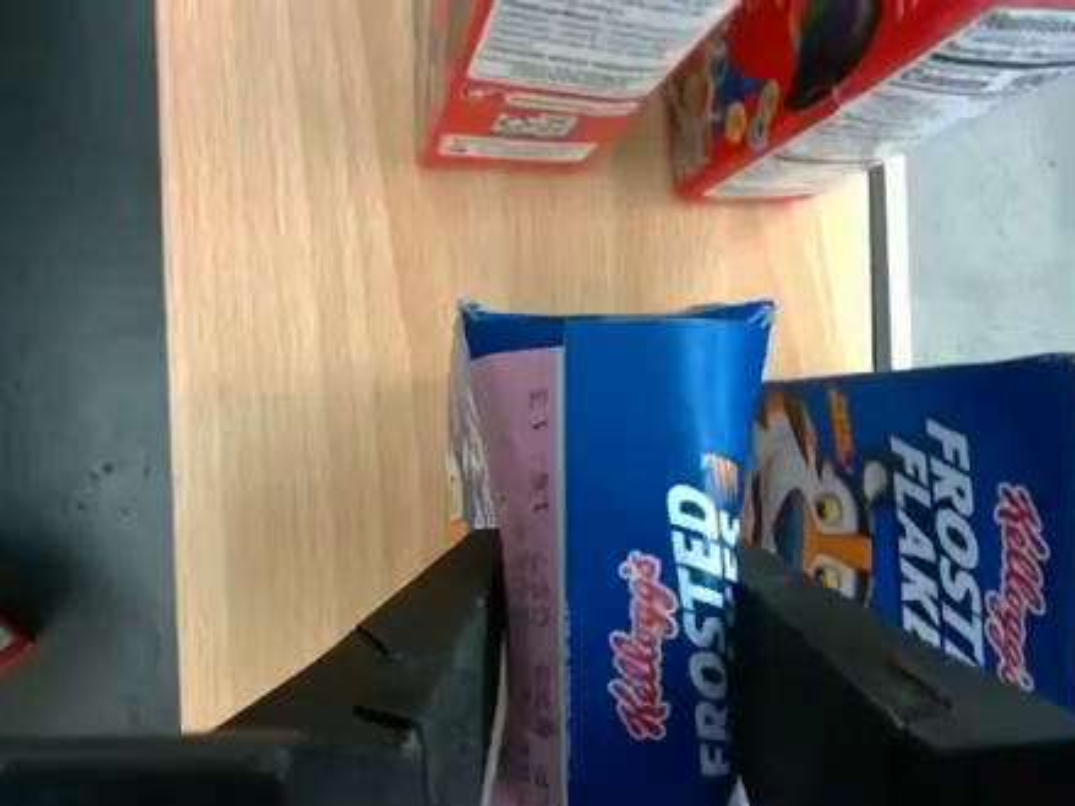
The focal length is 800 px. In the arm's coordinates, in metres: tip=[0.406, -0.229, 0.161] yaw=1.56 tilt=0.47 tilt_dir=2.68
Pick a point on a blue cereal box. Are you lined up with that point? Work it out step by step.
Blue cereal box: at (628, 491)
Where the gripper would land: (621, 573)
Error right in the image: about -0.007 m
Error up in the image: about 0.011 m
Image right, in the arm's axes = (cos(yaw), sin(yaw)) = (cos(1.56), sin(1.56)) = (0.011, 1.000)
Image up, in the arm's axes = (-sin(yaw), cos(yaw)) = (-1.000, 0.011)
Move = error right * image right + error up * image up = -0.007 * (0.011, 1.000) + 0.011 * (-1.000, 0.011) = (-0.011, -0.007) m
Target = tip + move = (0.406, -0.229) + (-0.011, -0.007) = (0.395, -0.236) m
Length of the move = sqrt((-0.011)^2 + (-0.007)^2) = 0.013 m
Lined up (within 0.02 m)? 0.013 < 0.02, so yes
